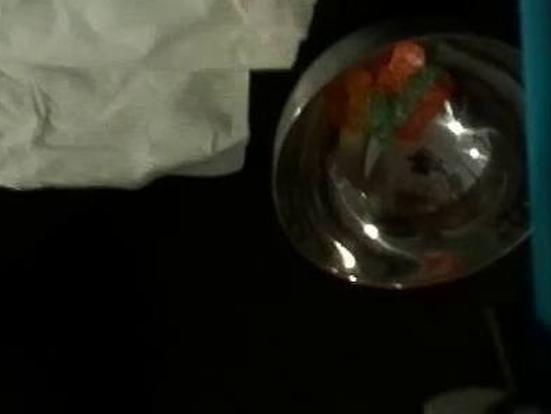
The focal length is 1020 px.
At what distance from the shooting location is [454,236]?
0.424 m

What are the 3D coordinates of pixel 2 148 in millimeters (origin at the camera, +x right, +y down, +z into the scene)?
(-112, -23, 437)

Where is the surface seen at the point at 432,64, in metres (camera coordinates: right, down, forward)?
(0.065, -0.058, 0.422)

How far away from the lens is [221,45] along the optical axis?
412 millimetres

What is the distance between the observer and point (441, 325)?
1.788 feet

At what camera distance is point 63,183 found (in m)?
0.451

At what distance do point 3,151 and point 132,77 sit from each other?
0.211ft

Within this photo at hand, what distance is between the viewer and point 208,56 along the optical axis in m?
0.413

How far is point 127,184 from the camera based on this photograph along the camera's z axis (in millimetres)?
456

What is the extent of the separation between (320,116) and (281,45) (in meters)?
0.040

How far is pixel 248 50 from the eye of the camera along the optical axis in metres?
0.419

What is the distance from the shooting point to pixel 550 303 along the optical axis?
0.153 meters

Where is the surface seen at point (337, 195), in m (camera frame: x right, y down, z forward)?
(0.026, -0.004, 0.420)

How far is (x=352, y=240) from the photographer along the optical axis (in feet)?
1.387
